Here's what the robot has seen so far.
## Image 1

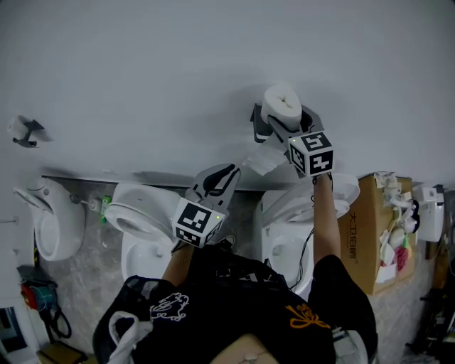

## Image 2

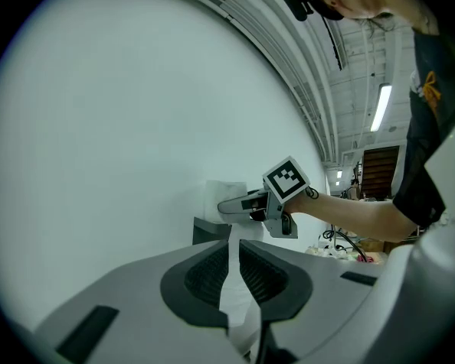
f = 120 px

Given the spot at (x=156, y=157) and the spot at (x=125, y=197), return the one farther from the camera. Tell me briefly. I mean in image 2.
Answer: The spot at (x=156, y=157) is further away.
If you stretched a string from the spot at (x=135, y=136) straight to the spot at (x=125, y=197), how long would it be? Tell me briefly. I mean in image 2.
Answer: Just about 13.0 centimetres.
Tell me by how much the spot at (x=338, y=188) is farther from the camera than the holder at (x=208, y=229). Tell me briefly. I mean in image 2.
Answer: Roughly 399.5 centimetres.
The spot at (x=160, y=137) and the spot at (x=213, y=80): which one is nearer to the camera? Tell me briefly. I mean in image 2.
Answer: The spot at (x=160, y=137), it seems.
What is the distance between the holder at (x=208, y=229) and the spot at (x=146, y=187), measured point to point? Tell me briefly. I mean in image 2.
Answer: Somewhere around 15.9 centimetres.
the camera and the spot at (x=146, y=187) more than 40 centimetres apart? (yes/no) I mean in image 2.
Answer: no
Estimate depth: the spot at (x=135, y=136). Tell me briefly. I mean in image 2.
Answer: I'd estimate 20.5 centimetres.
